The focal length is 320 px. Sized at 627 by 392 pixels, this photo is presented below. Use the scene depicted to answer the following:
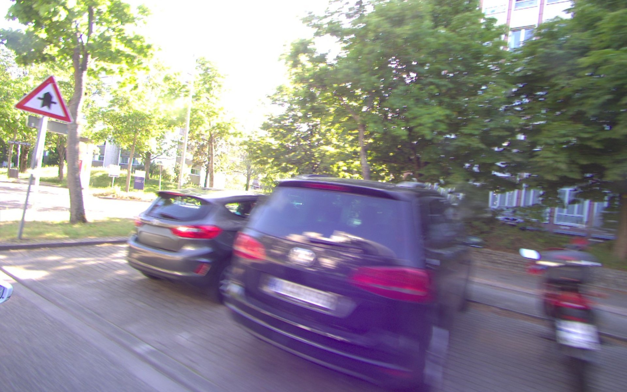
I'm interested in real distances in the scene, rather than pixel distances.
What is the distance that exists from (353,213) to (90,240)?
6.62 m

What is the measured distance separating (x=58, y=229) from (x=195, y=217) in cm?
523

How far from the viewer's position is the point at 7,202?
13.1 meters

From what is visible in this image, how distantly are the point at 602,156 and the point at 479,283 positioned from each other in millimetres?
6203

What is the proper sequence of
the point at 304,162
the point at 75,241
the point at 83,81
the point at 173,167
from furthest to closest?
the point at 173,167 → the point at 304,162 → the point at 83,81 → the point at 75,241

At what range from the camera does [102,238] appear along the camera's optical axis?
715 cm

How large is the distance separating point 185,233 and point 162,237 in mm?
348

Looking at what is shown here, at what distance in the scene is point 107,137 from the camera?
23.6 metres

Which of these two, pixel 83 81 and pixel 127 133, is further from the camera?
pixel 127 133

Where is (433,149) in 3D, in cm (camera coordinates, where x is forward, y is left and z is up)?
(987, -362, 164)

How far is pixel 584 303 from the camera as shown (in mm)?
2873

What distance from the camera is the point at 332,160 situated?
42.4 ft

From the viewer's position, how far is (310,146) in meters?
17.1

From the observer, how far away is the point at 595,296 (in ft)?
9.43

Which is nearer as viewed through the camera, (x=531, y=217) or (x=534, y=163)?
(x=534, y=163)

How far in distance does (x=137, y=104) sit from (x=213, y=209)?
89.0 ft

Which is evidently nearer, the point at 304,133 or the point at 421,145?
the point at 421,145

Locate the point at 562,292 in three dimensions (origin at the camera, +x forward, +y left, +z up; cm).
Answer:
(303, -232, -79)

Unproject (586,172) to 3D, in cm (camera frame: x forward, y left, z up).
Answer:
(1029, -867, 99)

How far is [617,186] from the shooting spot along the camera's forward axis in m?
10.2

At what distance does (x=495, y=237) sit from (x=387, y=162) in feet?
15.9

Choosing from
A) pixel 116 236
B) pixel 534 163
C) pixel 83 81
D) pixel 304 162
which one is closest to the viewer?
pixel 116 236

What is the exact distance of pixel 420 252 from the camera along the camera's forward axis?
216 cm
